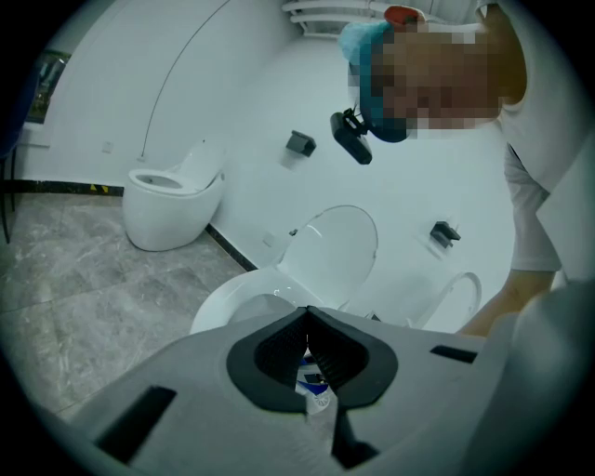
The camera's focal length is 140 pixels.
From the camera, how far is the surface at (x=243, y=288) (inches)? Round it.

15 inches.

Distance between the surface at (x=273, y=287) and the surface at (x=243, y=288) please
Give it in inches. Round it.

5 inches.

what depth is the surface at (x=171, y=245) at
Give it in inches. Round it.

29 inches.

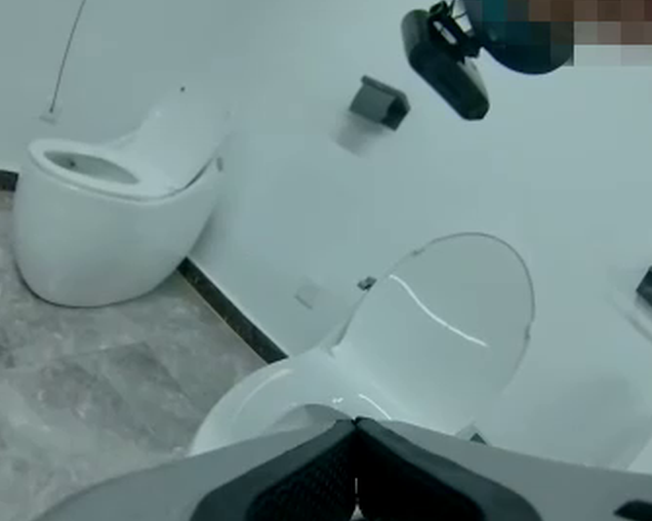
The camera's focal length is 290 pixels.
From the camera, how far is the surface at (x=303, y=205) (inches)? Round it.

43 inches.

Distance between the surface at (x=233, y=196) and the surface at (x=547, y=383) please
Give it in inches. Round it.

54 inches.

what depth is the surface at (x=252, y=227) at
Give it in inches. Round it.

47 inches.

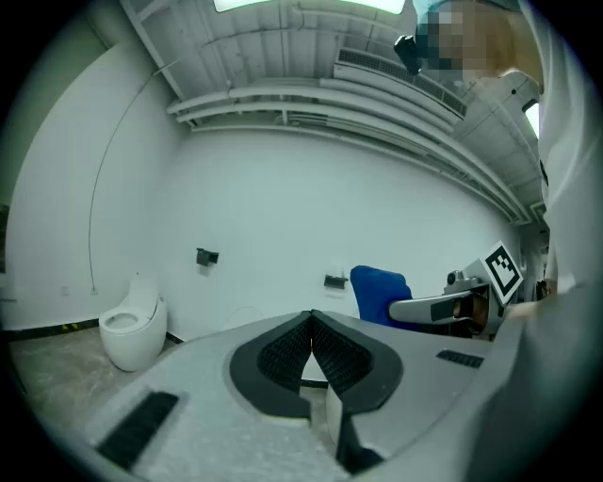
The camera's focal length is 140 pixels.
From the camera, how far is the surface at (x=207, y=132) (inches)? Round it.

54 inches.

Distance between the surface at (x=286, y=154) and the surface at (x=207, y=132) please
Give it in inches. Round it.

48 inches.

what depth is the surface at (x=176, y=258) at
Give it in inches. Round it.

45 inches.

